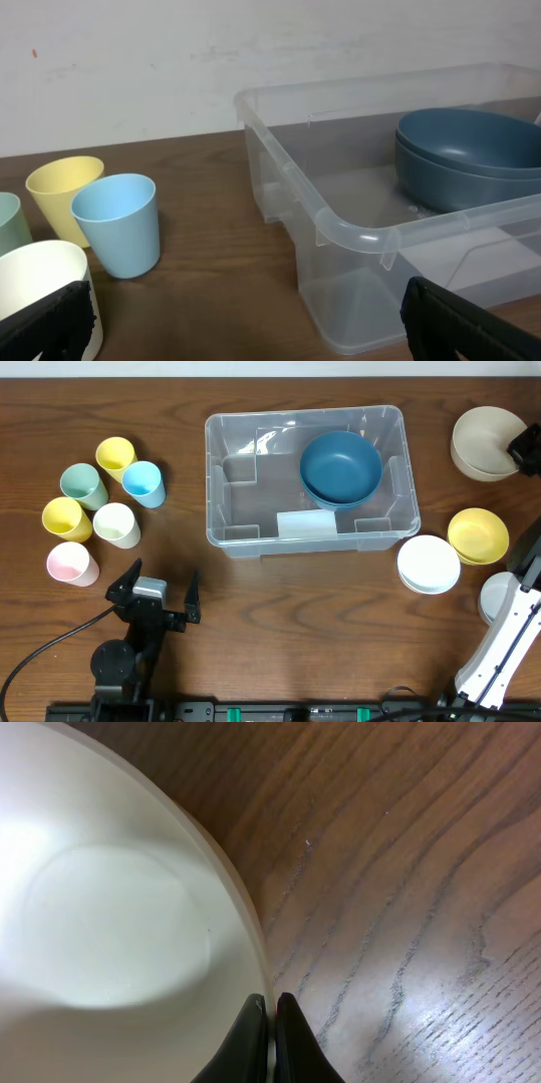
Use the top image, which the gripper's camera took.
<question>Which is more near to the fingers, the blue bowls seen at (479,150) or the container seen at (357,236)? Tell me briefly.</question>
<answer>It's the container that's closer.</answer>
